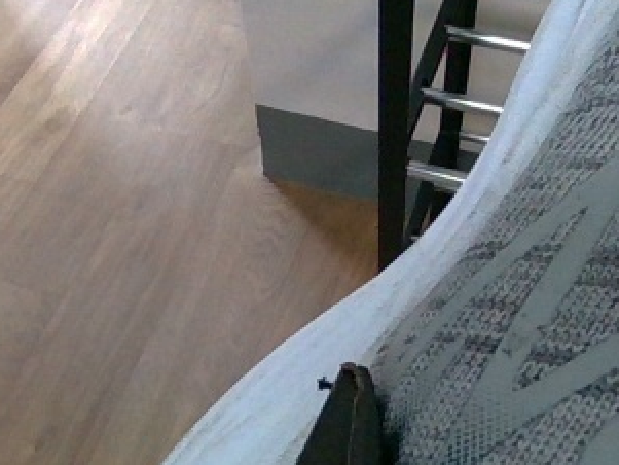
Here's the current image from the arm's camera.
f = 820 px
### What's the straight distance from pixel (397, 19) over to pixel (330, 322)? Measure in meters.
0.252 m.

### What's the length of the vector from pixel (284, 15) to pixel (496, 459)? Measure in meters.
0.626 m.

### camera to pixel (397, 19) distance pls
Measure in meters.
0.362 m.

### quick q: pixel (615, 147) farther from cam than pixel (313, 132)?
No.

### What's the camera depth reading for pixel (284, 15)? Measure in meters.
0.664 m.

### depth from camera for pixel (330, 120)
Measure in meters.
0.749 m.

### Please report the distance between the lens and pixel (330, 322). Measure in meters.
0.137 m.

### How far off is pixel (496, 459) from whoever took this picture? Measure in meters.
0.070 m.

